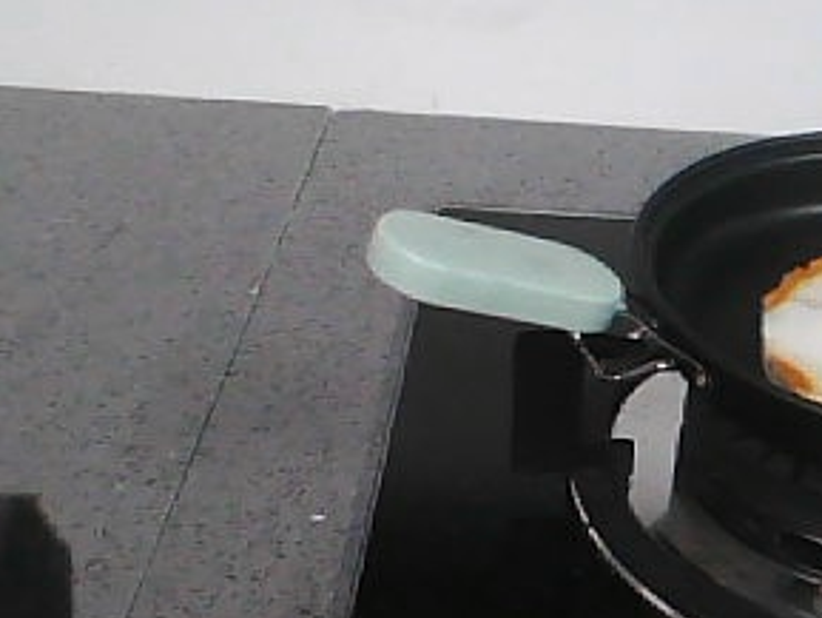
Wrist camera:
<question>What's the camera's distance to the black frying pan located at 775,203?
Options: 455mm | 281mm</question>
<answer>455mm</answer>
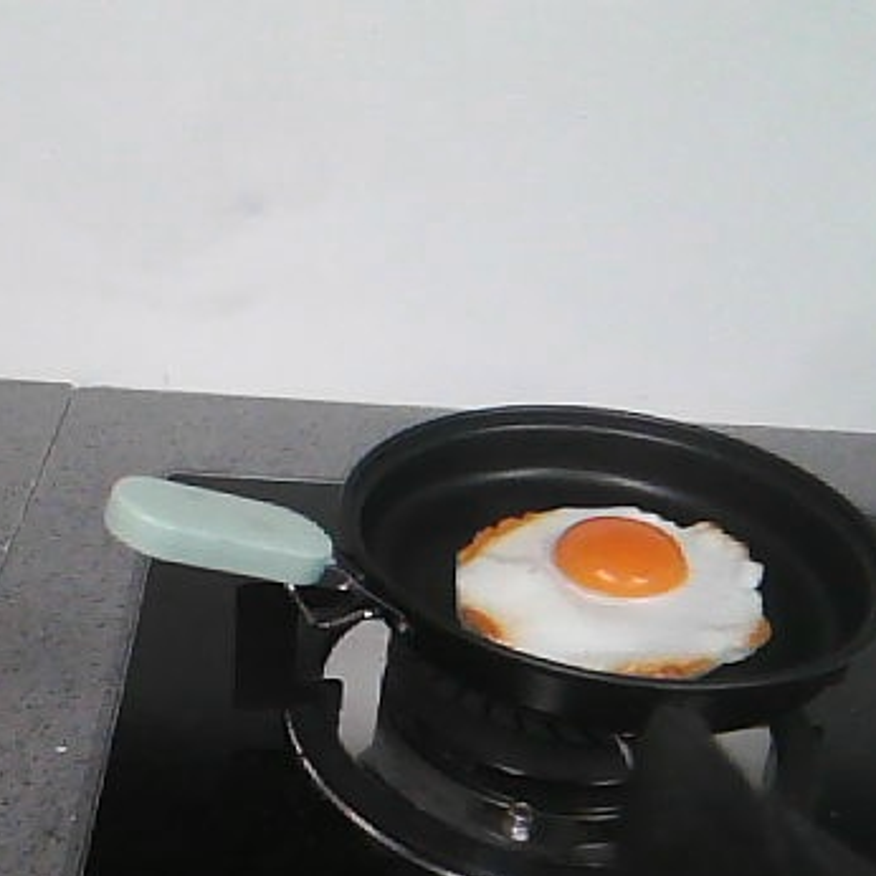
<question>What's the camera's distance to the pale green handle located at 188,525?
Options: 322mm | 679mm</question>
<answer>322mm</answer>
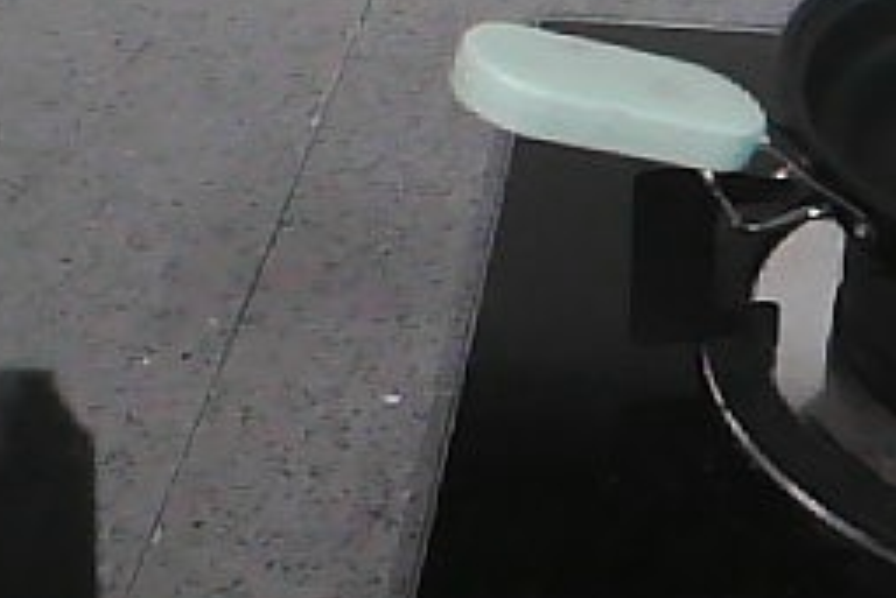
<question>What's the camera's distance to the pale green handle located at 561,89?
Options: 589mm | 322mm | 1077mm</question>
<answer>322mm</answer>
